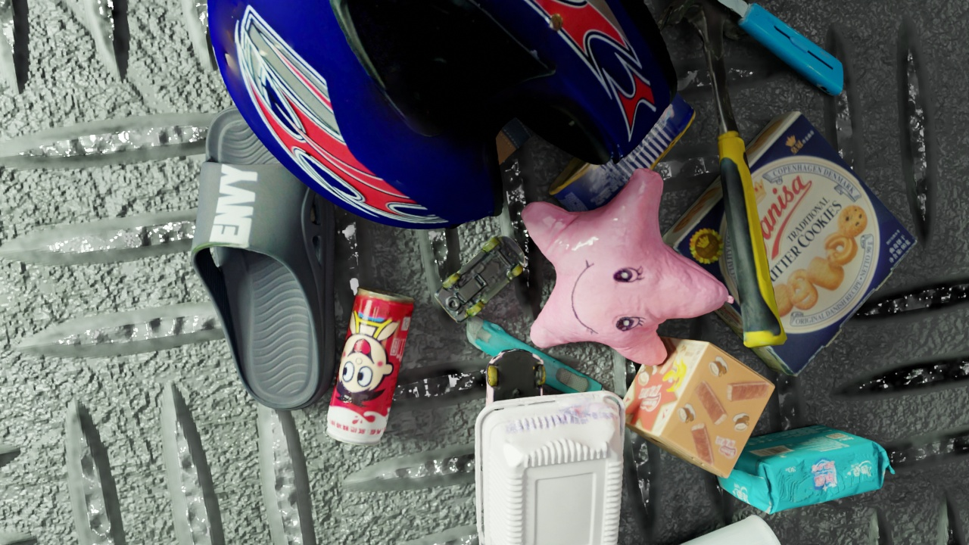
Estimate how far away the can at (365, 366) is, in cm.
61.8
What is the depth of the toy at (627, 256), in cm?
59.2
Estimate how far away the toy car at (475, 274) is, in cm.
63.8
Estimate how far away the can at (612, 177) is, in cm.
63.1
